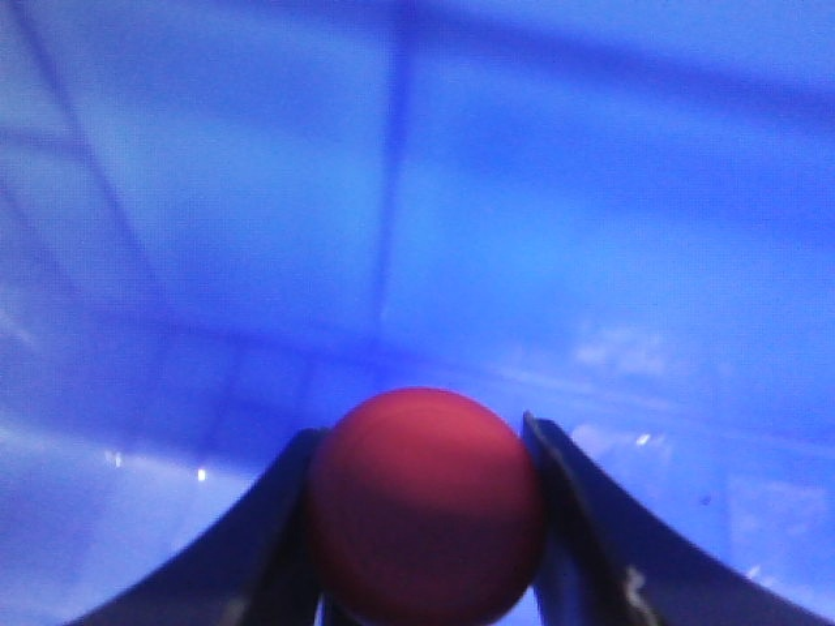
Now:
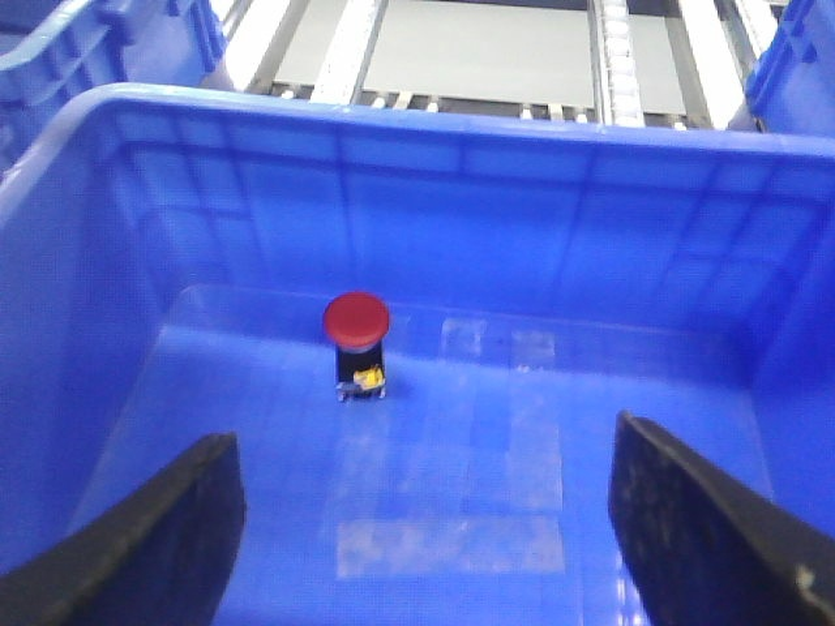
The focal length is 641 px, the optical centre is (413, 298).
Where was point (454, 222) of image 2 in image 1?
[710, 242]
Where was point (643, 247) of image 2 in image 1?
out of view
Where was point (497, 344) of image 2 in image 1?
[684, 501]
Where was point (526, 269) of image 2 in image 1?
[826, 364]
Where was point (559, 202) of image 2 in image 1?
out of view
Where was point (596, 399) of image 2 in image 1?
out of view
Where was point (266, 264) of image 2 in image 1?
[150, 264]
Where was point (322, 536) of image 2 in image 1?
out of view
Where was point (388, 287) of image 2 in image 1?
[446, 346]
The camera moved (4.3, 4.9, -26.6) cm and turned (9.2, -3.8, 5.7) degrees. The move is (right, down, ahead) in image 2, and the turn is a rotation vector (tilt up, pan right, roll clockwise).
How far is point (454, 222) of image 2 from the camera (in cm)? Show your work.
In image 1: (710, 242)
Lens distortion: small
Without the rotation = (710, 242) rotated by (-9.2, 3.8, -5.7) degrees = (760, 313)
Parallax in x = 760 − 454 = 306 px
Pixels from centre = 760 − 413 = 347 px
Depth = (focal length × move right − pixels from centre × move ahead) / parallax = (641 × 4.3 − 347 × (-26.6)) / 306 = (2756.3 − (-9230.2)) / 306 = 11986.5 / 306 = 39.2 cm
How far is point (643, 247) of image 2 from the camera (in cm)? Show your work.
In image 1: out of view, so can't triangulate
Depth by eye ≈ 39.0 cm
